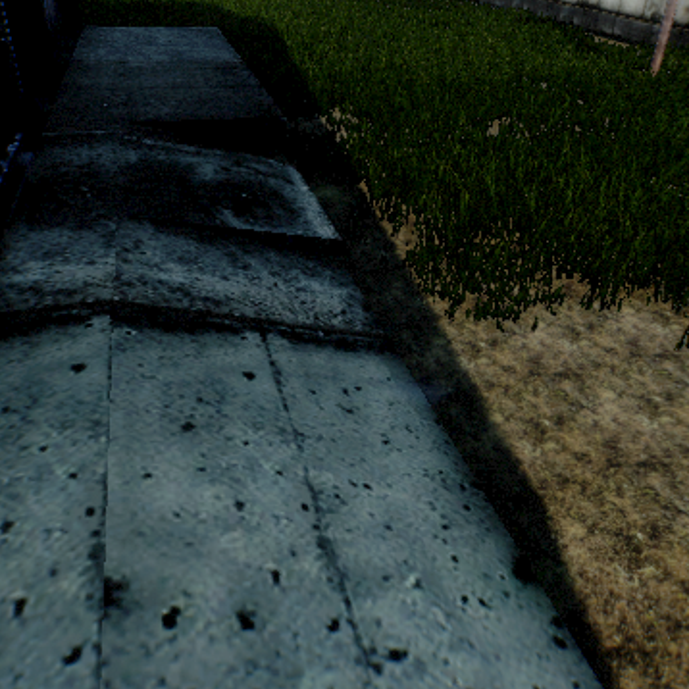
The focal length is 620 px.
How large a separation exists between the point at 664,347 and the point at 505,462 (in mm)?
2214

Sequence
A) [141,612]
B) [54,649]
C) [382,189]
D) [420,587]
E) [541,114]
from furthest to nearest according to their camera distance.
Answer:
1. [541,114]
2. [382,189]
3. [420,587]
4. [141,612]
5. [54,649]

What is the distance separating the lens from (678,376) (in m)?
5.01

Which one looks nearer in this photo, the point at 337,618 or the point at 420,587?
the point at 337,618

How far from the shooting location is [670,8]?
512 inches

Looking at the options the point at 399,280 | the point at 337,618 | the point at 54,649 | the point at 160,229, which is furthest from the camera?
the point at 399,280

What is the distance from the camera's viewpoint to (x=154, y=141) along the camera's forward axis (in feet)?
24.9

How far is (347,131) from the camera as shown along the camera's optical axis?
10.1m

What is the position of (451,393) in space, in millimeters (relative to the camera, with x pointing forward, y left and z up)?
(4760, -825, -353)

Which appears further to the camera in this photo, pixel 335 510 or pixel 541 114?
pixel 541 114

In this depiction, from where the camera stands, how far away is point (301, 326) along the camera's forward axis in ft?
16.4

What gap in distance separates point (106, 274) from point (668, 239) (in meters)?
5.58

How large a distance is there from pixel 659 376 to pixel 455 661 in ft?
10.4

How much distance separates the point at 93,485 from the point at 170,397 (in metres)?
0.79

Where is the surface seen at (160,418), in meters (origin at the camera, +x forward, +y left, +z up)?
(3.60, 1.03, -0.40)

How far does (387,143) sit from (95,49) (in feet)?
22.5

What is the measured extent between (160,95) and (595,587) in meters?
8.67

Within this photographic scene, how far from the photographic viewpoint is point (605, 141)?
9242 millimetres

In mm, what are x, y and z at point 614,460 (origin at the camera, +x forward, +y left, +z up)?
(4241, -1851, -774)

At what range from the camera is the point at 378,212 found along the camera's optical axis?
24.6ft

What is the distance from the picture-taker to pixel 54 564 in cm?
276

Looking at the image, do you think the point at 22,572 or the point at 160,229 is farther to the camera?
the point at 160,229

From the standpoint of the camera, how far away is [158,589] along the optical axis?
2747mm
